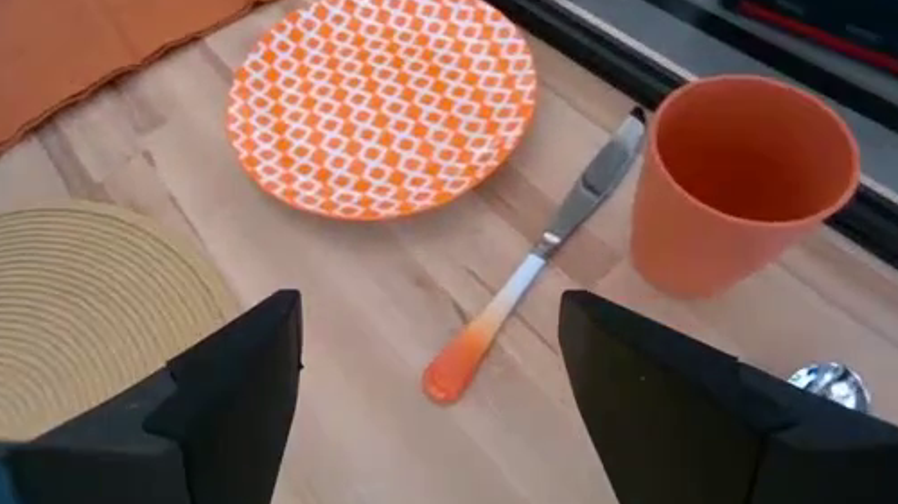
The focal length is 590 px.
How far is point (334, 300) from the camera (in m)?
0.344
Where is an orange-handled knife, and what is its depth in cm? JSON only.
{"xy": [525, 277], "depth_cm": 33.0}
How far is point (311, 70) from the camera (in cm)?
43.2
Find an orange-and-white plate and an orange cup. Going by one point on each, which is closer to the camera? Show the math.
Orange-and-white plate: pixel (383, 95), depth ≈ 41.2 cm
Orange cup: pixel (742, 182), depth ≈ 28.8 cm
Depths: 28.8 < 41.2
Closer: orange cup
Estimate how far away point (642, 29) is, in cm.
146.9
